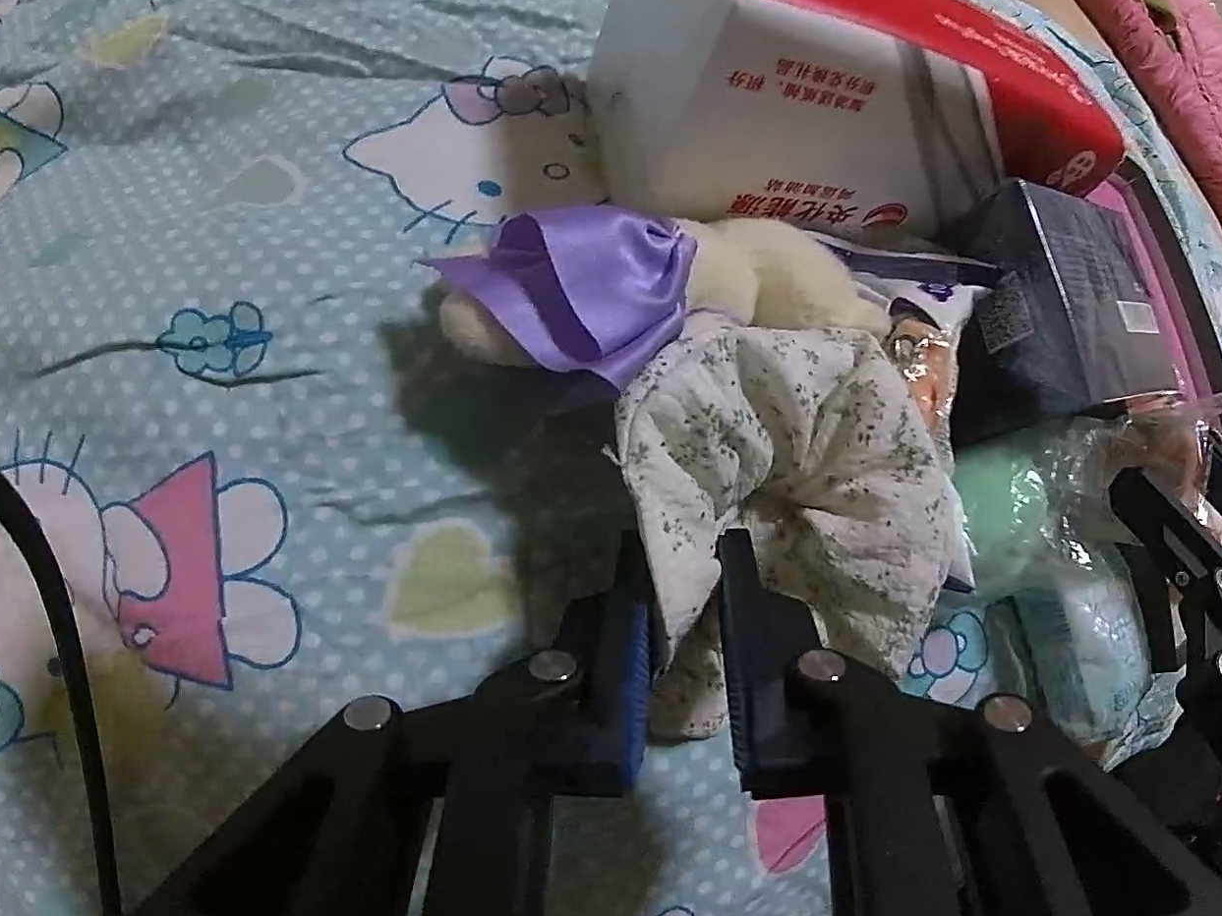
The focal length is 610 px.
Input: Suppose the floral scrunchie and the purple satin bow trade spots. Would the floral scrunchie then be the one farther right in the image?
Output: No
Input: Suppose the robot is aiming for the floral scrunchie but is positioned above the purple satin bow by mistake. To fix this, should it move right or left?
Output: Right
